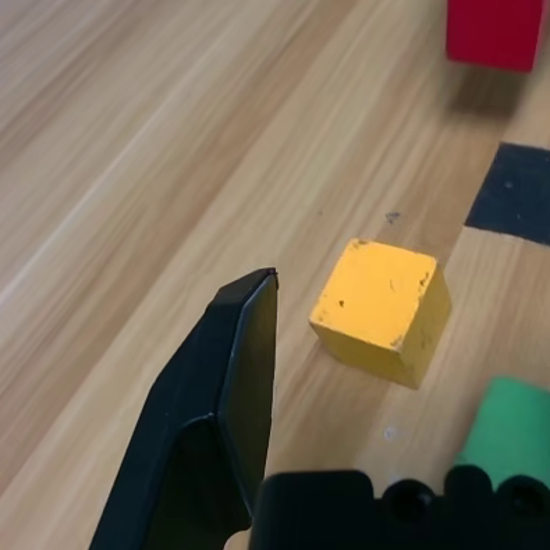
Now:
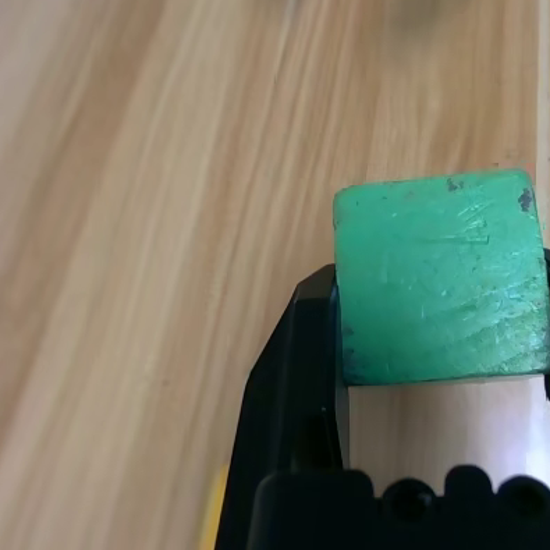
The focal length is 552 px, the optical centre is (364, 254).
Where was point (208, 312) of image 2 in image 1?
[368, 167]
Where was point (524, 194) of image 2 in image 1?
moved
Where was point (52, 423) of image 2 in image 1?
[228, 224]
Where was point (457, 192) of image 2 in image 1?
moved
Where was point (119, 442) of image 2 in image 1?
[274, 244]
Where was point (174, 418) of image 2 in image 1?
[322, 236]
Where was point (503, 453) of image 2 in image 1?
out of view
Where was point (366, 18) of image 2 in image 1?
out of view
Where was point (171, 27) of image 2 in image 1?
out of view
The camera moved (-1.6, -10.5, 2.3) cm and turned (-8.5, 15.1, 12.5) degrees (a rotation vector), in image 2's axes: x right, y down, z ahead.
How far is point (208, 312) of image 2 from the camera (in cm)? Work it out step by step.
Match in image 1: (368, 167)
Lens distortion: small
With the camera's turn undone = (368, 167) rotated by (8.5, -15.1, -12.5) degrees = (187, 93)
Disparity in y = 93 - 312 = -219 px
Pixels from centre = 93 - 254 = -161 px
Depth = (focal length × move down - pixels from centre × move ahead) / disparity = (552 × (-10.5) - (-161) × 2.3) / (-219) = (-5796 - (-370.3)) / (-219) = -5425.7 / (-219) = 24.8 cm
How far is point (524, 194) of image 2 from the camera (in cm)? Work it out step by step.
Match in image 1: it moved, so can't triangulate
Depth by eye ≈ 11.7 cm
